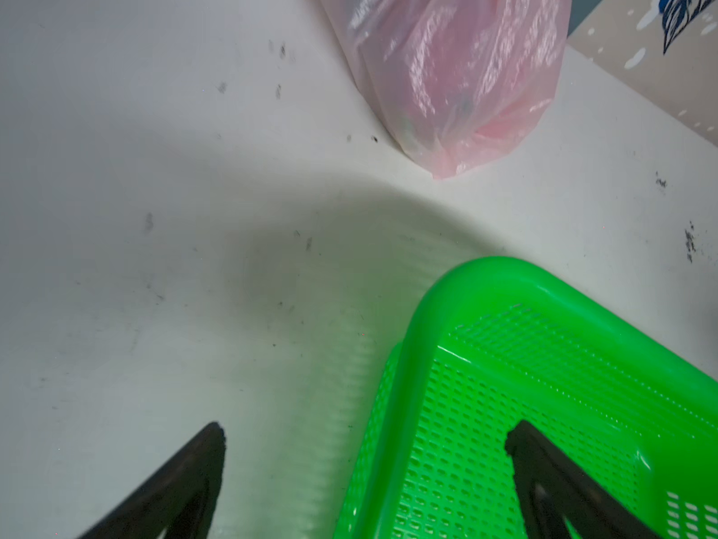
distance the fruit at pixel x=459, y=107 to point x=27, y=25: 10.8 inches
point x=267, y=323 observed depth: 7.9 inches
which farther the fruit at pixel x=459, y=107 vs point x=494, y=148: point x=494, y=148
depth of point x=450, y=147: 9.8 inches
